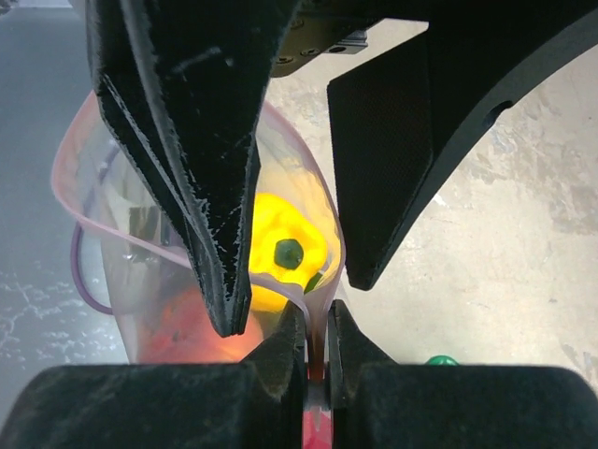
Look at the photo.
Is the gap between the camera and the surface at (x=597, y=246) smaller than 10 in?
No
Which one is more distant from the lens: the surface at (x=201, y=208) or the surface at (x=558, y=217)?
The surface at (x=558, y=217)
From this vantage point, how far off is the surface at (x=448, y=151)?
Approx. 3.9 in
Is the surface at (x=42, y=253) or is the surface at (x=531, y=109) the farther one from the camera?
The surface at (x=531, y=109)
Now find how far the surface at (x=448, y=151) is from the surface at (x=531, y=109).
Approx. 23.3 in
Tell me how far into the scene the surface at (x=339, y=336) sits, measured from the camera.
Approx. 3.7 in
